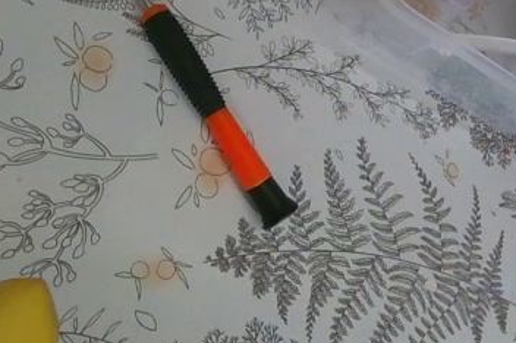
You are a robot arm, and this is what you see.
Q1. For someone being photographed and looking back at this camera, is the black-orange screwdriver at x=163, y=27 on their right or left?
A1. Right.

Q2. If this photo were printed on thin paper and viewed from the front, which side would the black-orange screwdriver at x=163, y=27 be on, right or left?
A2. Left.

